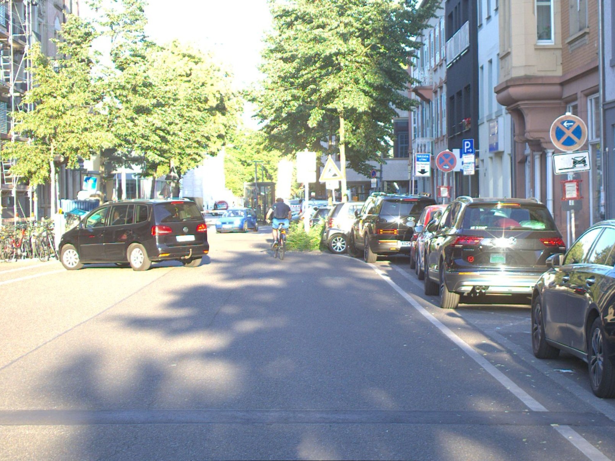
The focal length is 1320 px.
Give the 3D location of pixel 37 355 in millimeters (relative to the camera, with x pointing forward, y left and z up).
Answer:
(12955, 2661, -1225)

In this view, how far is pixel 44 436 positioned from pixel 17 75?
152ft

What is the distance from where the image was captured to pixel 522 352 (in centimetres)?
1400

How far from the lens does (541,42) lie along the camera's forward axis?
109ft

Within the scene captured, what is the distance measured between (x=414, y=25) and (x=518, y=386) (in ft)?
106

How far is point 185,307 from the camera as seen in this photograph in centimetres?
1917

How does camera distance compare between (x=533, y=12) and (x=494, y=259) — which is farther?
(x=533, y=12)

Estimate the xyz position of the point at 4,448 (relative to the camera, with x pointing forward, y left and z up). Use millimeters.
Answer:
(8282, 1908, -1363)

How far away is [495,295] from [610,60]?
11.7 meters

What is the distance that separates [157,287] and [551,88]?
44.9ft

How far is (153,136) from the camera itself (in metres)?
51.6

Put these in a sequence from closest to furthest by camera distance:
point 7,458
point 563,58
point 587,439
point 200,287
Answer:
point 7,458
point 587,439
point 200,287
point 563,58

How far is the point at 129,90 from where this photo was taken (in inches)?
2077

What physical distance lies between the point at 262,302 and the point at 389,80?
77.2 feet

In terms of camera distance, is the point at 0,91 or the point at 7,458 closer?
the point at 7,458

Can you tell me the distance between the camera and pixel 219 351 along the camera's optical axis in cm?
1369

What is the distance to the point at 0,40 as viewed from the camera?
5241 centimetres

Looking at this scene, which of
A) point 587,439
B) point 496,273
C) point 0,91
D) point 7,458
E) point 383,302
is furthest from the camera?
point 0,91

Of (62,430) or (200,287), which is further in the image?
(200,287)

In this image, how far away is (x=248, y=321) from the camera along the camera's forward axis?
674 inches

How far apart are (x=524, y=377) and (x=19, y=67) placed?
168 ft

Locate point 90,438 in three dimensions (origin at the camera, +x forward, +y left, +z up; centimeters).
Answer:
(850, 140, -133)

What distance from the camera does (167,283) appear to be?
24.8 m
